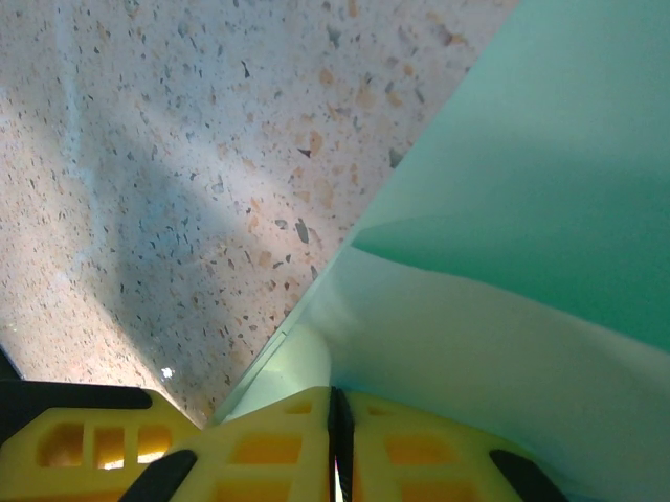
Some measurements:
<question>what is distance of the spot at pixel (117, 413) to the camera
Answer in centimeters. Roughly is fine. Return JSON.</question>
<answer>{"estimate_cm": 11}</answer>
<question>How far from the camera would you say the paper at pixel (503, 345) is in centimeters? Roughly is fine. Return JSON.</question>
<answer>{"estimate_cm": 6}</answer>
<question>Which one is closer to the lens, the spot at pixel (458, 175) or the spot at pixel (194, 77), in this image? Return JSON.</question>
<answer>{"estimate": "spot at pixel (458, 175)"}</answer>
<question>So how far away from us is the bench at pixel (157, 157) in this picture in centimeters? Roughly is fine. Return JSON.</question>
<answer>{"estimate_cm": 11}</answer>
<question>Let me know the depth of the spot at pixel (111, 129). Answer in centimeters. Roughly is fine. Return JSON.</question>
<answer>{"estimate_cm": 12}</answer>
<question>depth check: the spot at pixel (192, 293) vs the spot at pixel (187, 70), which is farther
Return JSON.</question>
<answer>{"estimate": "spot at pixel (192, 293)"}</answer>
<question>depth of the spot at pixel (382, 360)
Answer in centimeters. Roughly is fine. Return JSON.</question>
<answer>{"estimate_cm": 8}</answer>
